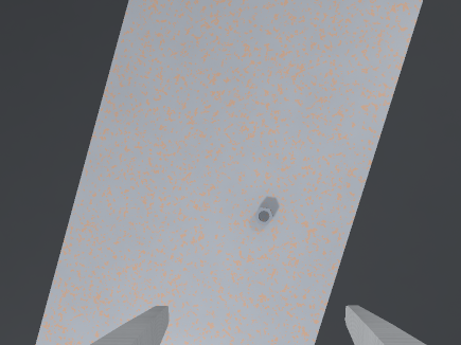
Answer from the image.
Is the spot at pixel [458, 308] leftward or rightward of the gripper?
right
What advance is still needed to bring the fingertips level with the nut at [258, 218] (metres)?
Still 0.163 m.
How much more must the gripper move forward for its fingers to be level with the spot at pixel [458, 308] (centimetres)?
The spot at pixel [458, 308]: 14.2 cm.
